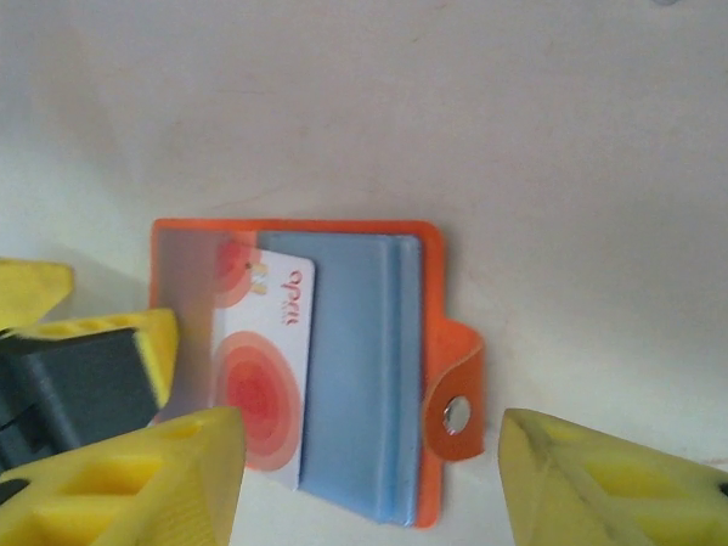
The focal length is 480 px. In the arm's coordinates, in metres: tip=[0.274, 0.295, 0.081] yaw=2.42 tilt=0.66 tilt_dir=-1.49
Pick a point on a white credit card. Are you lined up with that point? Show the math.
White credit card: pixel (264, 287)
Spot straight below the gripper: (448, 379)
Offset right in the image ≈ -0.077 m
Offset up in the image ≈ 0.021 m
Image right, in the arm's axes = (cos(yaw), sin(yaw)) = (cos(2.42), sin(2.42)) = (-0.751, 0.661)
Image up, in the arm's axes = (-sin(yaw), cos(yaw)) = (-0.661, -0.751)
Move = offset right · image right + offset up · image up = -0.077 · (-0.751, 0.661) + 0.021 · (-0.661, -0.751) = (0.044, -0.067) m
New position = tip + move = (0.274, 0.295) + (0.044, -0.067) = (0.318, 0.228) m
Distance to move = √(0.044² + (-0.067)²) = 0.080 m
Lined up (within 0.02 m)? 0.080 ≥ 0.02, so no
